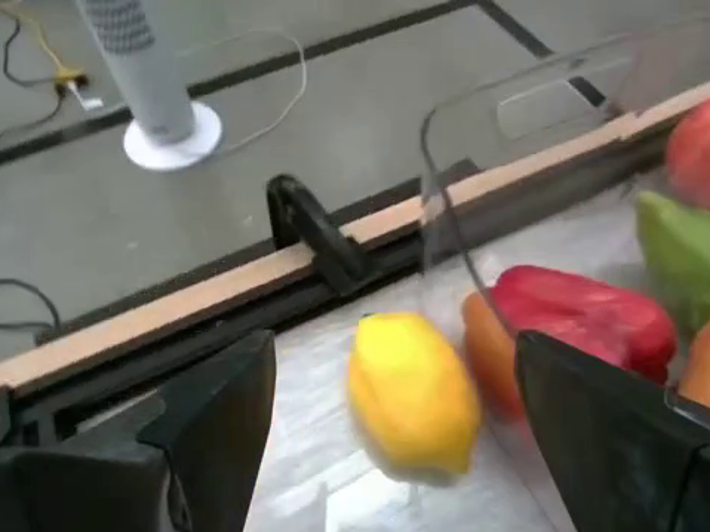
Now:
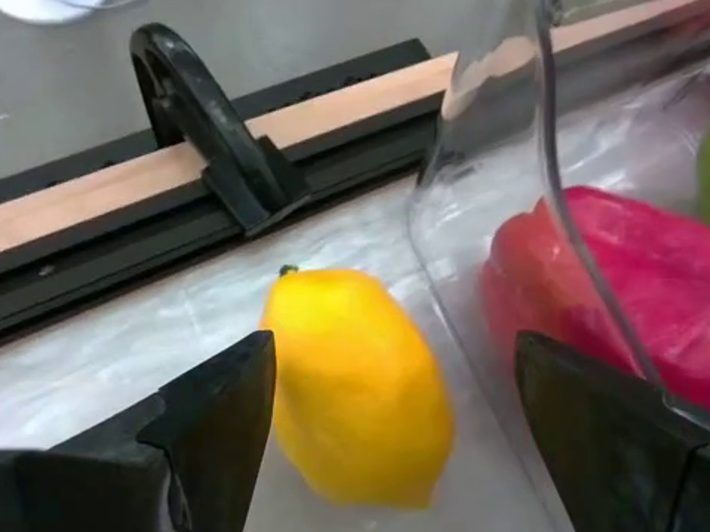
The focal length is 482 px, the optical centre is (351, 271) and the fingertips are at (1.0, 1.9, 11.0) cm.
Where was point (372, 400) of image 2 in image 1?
[420, 394]
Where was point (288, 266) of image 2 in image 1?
[367, 313]
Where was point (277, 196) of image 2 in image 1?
[360, 272]
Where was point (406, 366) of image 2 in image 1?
[442, 371]
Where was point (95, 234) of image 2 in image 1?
[241, 303]
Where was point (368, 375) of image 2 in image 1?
[417, 378]
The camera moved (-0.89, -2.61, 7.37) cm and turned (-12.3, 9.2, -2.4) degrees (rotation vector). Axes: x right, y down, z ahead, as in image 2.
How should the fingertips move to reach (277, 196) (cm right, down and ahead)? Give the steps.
Same point in image 1: (360, 272)
Lens distortion: small
With the camera's turn undone = (360, 272) rotated by (12.3, -9.2, 2.4) degrees = (283, 165)
Disparity in y = 165 − 196 = -31 px
Pixels from centre = 165 − 271 = -106 px
Depth = (focal length × move down − pixels from centre × move ahead) / disparity = (482 × (-2.61) − (-106) × 7.37) / (-31) = (-1258.02 − (-781.22)) / (-31) = -476.8 / (-31) = 15.4 cm
Right of the camera = (x − centre x) × depth / focal length = (277 − 351) × 15.4 / 482 = -2.4 cm
Down from the camera = (y − centre y) × depth / focal length = (196 − 271) × 15.4 / 482 = -2.4 cm
Offset = (right, down, depth) − fingertips = (-2.4, -2.4, 15.4) − (1.0, 1.9, 11.0) = (-3.4, -4.3, 4.4) cm
Is that point where the fingertips would close? no
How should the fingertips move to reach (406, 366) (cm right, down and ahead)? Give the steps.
Same point in image 1: (442, 371)
Lens distortion: small
With the camera's turn undone = (442, 371) rotated by (12.3, -9.2, 2.4) degrees = (360, 267)
Disparity in y = 267 − 366 = -99 px
Pixels from centre = 267 − 271 = -4 px
Depth = (focal length × move down − pixels from centre × move ahead) / disparity = (482 × (-2.61) − (-4) × 7.37) / (-99) = (-1258.02 − (-29.48)) / (-99) = -1228.54 / (-99) = 12.4 cm
Right of the camera = (x − centre x) × depth / focal length = (406 − 351) × 12.4 / 482 = 1.4 cm
Down from the camera = (y − centre y) × depth / focal length = (366 − 271) × 12.4 / 482 = 2.4 cm
Offset = (right, down, depth) − fingertips = (1.4, 2.4, 12.4) − (1.0, 1.9, 11.0) = (0.4, 0.5, 1.4) cm
Is that point where the fingertips would close? maybe
